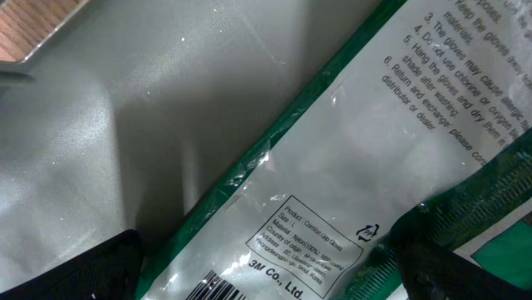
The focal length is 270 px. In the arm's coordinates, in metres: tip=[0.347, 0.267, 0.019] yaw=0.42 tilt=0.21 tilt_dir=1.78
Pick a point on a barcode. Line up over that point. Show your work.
Barcode: pixel (214, 283)
Going straight down, the gripper lands at: (265, 246)
Error right in the image ≈ -0.018 m
Error up in the image ≈ -0.013 m
Image right, in the arm's axes = (cos(yaw), sin(yaw)) = (cos(0.42), sin(0.42)) = (0.913, 0.408)
Image up, in the arm's axes = (-sin(yaw), cos(yaw)) = (-0.408, 0.913)
Move = error right * image right + error up * image up = -0.018 * (0.913, 0.408) + (-0.013) * (-0.408, 0.913) = (-0.011, -0.019) m
Target = tip + move = (0.347, 0.267) + (-0.011, -0.019) = (0.336, 0.248) m
Length of the move = sqrt((-0.011)^2 + (-0.019)^2) = 0.022 m
Lined up before the move (within 0.02 m)? 0.022 >= 0.02, so no
